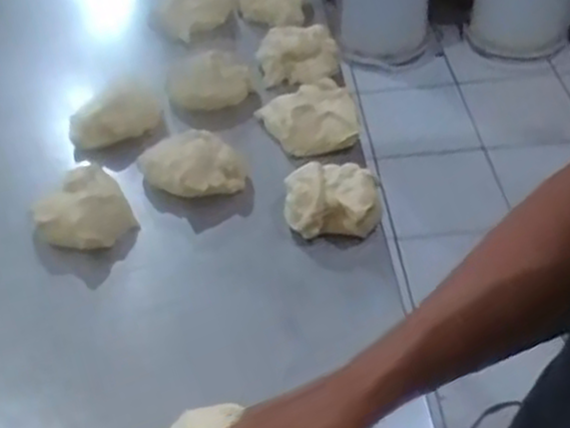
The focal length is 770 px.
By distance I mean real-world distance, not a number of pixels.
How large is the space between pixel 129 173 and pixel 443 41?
1.858 m

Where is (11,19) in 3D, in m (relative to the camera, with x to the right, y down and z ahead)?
(-0.424, -0.301, 1.162)

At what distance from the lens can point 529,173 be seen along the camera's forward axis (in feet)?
7.344

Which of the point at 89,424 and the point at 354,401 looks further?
the point at 89,424

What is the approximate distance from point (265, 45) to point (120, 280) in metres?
0.397

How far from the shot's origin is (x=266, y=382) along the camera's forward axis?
0.729m

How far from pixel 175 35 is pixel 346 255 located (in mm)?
500

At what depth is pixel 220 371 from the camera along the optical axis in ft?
2.381

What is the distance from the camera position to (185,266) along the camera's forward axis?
2.640 feet

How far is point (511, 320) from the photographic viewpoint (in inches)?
20.42

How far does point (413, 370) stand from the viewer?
515mm

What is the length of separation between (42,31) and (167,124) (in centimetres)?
41.8

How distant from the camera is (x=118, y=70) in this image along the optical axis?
1.506 m

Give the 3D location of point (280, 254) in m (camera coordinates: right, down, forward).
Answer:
(-0.006, 0.042, 0.805)

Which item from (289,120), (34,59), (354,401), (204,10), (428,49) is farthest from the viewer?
(428,49)

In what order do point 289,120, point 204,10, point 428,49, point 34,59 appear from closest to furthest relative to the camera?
point 289,120, point 204,10, point 34,59, point 428,49

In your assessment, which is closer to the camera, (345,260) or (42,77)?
(345,260)

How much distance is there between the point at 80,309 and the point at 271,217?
225mm

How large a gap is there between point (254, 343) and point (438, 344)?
264 mm

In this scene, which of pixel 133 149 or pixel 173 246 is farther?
pixel 133 149

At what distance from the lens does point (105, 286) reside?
31.32 inches

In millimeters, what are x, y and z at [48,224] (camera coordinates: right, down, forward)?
(-252, 11, 807)

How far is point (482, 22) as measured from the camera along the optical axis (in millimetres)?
2553
